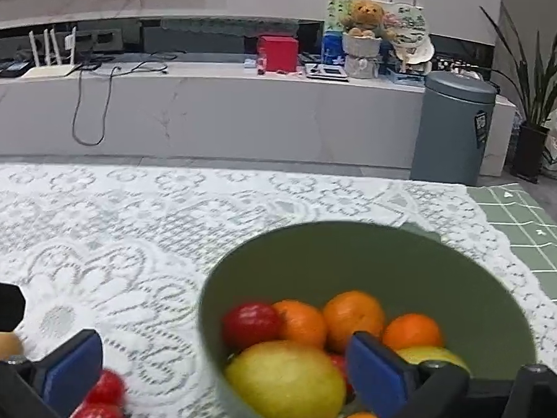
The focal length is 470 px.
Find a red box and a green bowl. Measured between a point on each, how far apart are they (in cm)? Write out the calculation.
Red box: pixel (279, 51), depth ~ 157.7 cm
Green bowl: pixel (403, 267), depth ~ 31.4 cm
Offset in the image plane ~ 66.1 cm
Depth offset = 157.7 - 31.4 = 126.3 cm
Distance = sqrt(offset in the image plane**2 + depth offset**2) = sqrt(66.1**2 + 126.3**2) = 142.6 cm
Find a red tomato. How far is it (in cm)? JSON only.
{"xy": [255, 322], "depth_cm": 27.4}
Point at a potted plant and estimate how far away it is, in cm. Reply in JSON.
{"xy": [536, 82], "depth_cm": 147.5}
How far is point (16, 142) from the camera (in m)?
1.662
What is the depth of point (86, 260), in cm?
41.4
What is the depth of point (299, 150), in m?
1.626
